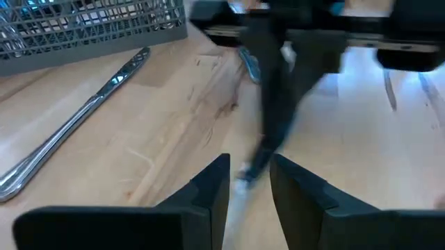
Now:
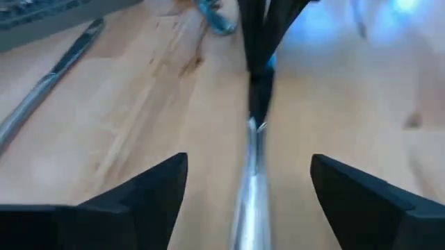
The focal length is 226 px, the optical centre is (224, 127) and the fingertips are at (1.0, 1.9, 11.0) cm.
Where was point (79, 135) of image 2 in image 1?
[116, 160]
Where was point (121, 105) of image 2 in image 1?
[158, 137]
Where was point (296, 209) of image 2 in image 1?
out of view
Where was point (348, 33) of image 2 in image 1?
[376, 97]
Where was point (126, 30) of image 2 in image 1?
[169, 63]
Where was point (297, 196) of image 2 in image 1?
out of view
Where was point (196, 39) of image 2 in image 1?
[233, 83]
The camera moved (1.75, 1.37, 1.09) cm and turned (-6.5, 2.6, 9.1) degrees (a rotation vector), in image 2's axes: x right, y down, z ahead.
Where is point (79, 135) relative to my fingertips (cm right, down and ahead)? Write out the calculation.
Same point in image 1: (116, 160)
Lens distortion: small
Corrected for the turn = (116, 160) rotated by (6.5, -2.6, -9.1) degrees = (109, 152)
Parallax in x = 109 − 79 = 30 px
Pixels from centre = 109 − 224 = -115 px
Depth = (focal length × move right − pixels from centre × move ahead) / parallax = (226 × 1.75 − (-115) × 1.09) / 30 = (395.5 − (-125.35)) / 30 = 520.85 / 30 = 17.4 cm
Right of the camera ≈ -11.3 cm
Down from the camera ≈ 0.7 cm
Offset = (right, down, depth) − fingertips = (-11.3, 0.7, 17.4) − (1.0, 1.9, 11.0) = (-12.3, -1.2, 6.4) cm
Between the fingers? no
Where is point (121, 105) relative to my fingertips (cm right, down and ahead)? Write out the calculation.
Same point in image 1: (158, 137)
Lens distortion: small
Corrected for the turn = (158, 137) rotated by (6.5, -2.6, -9.1) degrees = (147, 123)
Parallax in x = 147 − 121 = 26 px
Pixels from centre = 147 − 224 = -77 px
Depth = (focal length × move right − pixels from centre × move ahead) / parallax = (226 × 1.75 − (-77) × 1.09) / 26 = (395.5 − (-83.93)) / 26 = 479.43 / 26 = 18.4 cm
Right of the camera = (x − centre x) × depth / focal length = (121 − 224) × 18.4 / 226 = -8.4 cm
Down from the camera = (y − centre y) × depth / focal length = (105 − 127) × 18.4 / 226 = -1.8 cm
Offset = (right, down, depth) − fingertips = (-8.4, -1.8, 18.4) − (1.0, 1.9, 11.0) = (-9.4, -3.7, 7.4) cm
Between the fingers? no
